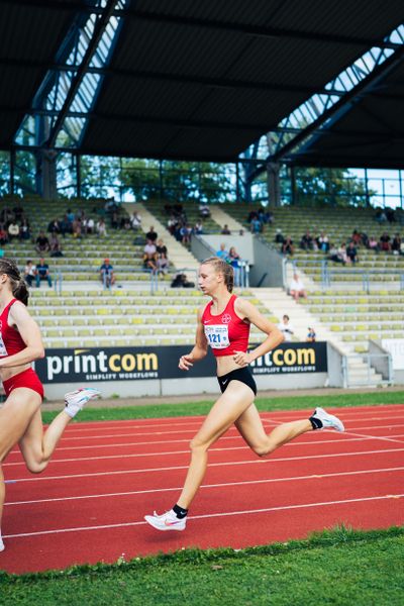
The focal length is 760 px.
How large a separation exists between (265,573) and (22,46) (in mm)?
26814

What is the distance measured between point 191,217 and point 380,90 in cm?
1162

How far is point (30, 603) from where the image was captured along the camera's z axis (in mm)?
4414

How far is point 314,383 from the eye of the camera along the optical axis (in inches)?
974

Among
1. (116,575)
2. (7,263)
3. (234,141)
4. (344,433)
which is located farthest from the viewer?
(234,141)

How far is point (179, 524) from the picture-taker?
19.2 ft

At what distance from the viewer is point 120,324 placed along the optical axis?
85.3 feet

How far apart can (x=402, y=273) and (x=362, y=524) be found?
3029cm

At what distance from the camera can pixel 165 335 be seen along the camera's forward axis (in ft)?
84.0

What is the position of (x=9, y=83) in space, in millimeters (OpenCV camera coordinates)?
(-8005, -9139, 31422)

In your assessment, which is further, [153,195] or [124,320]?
[153,195]

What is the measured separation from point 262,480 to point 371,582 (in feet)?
12.9

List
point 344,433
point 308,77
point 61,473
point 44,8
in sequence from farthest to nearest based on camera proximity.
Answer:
point 308,77, point 44,8, point 344,433, point 61,473

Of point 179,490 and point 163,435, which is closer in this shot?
point 179,490

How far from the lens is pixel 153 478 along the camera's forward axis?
8961 mm

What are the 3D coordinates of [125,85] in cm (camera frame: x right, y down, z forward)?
(-328, -935, 3244)

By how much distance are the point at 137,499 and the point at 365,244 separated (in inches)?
1301

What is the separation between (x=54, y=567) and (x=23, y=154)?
121 ft

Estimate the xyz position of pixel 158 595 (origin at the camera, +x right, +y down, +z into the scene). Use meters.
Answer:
(-0.26, 1.75, 4.51)

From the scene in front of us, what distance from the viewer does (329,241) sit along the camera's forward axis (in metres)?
38.3

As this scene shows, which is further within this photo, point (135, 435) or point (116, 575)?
point (135, 435)

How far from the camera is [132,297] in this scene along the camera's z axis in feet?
92.7

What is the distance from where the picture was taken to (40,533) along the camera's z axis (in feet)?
20.6
